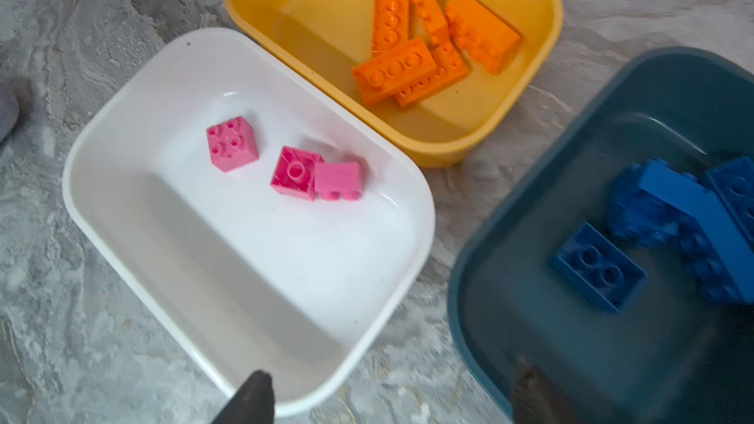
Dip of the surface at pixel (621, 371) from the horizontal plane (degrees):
2°
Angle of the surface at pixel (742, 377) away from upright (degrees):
6°
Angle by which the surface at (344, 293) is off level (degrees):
1°
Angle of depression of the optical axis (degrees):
75°
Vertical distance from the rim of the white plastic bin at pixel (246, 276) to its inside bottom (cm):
6.3 cm
